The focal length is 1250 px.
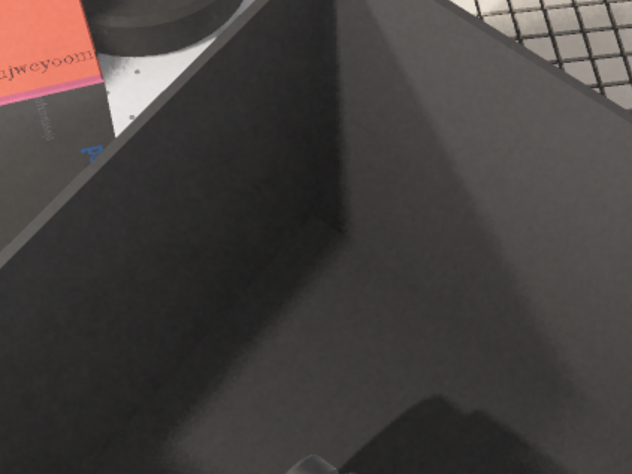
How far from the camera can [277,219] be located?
2.045 feet

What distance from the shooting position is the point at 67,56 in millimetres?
450

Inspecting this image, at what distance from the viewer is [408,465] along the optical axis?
607 mm

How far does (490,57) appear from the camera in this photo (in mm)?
470

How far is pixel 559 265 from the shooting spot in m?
0.546

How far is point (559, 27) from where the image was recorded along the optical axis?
2.358 ft

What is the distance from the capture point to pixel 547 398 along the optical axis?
2.053 feet

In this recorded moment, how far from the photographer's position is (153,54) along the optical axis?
714 millimetres

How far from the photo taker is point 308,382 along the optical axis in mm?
625
